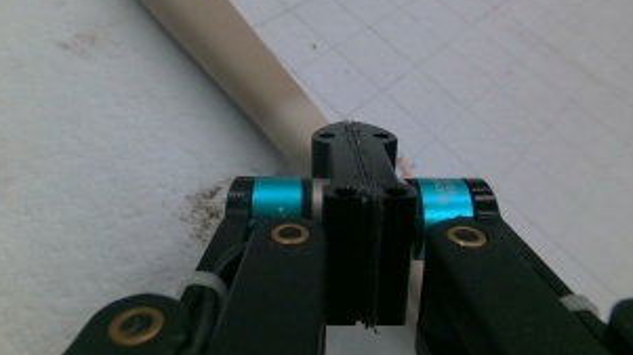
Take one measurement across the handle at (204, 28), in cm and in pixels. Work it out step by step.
True span: about 2.2 cm
Edges: (183, 47), (232, 5)
Apparent span = sqrt((232 - 183)^2 + (47 - 5)^2) = 65 px
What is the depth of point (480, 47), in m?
0.179
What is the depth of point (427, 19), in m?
0.183
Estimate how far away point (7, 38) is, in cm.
14.1
